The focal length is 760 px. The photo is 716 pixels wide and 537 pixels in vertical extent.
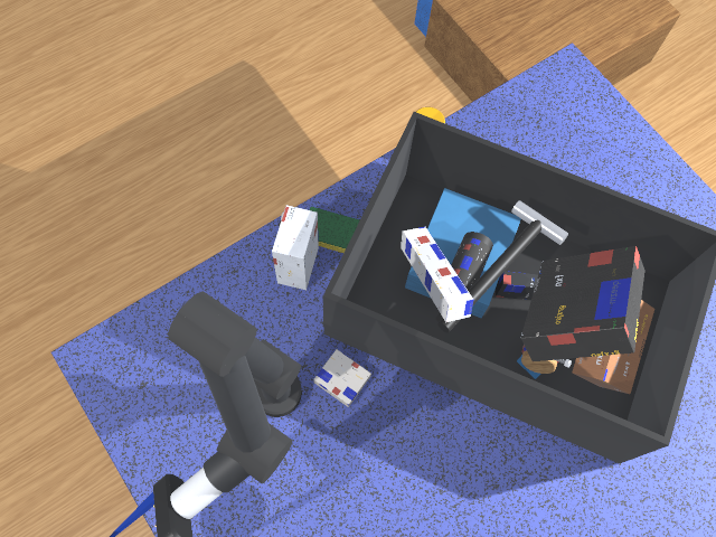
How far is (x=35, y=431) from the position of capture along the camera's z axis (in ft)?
7.422

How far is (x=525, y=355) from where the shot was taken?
4.374 feet

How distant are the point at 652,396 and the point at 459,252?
0.424 m

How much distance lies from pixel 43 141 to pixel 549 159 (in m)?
1.811

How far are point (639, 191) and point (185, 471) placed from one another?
1080 millimetres

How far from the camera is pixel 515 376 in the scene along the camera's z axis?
1.229 metres

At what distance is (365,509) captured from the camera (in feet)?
4.444

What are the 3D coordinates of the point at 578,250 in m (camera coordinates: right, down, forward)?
(0.452, -0.038, 1.554)

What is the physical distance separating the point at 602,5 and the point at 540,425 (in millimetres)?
1755

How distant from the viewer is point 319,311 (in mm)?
1489

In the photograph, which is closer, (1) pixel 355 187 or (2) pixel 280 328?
(2) pixel 280 328

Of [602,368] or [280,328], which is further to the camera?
[280,328]

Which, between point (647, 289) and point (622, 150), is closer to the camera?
point (647, 289)

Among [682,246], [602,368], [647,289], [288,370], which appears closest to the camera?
[288,370]

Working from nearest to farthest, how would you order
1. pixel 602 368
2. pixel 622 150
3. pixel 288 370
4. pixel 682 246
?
pixel 288 370
pixel 602 368
pixel 682 246
pixel 622 150

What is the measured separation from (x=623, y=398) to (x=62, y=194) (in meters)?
1.932

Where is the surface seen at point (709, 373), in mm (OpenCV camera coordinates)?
(681, 203, 1471)

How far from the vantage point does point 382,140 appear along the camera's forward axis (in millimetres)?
2675

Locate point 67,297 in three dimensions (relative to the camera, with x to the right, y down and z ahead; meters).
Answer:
(-0.925, 0.091, 2.421)

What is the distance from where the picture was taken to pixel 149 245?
8.189 ft

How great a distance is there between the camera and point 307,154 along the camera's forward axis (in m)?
2.643

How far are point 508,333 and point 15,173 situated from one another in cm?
187.6

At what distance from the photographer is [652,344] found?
1470mm
